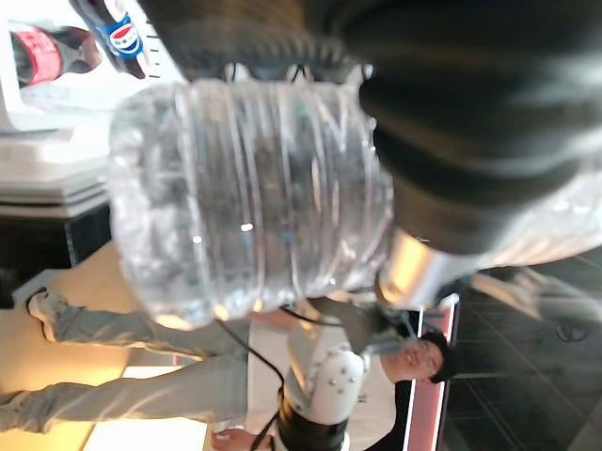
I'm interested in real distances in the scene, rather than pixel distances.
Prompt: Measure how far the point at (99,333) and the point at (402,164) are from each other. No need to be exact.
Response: 138 centimeters

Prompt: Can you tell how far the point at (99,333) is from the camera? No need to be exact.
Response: 113 centimeters

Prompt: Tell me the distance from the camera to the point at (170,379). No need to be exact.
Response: 96 centimeters

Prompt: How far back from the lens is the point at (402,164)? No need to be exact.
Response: 7 centimeters

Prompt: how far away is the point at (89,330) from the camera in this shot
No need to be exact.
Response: 113 centimeters

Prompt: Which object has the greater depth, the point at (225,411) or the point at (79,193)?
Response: The point at (225,411)

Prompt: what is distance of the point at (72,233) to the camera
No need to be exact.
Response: 12 centimeters

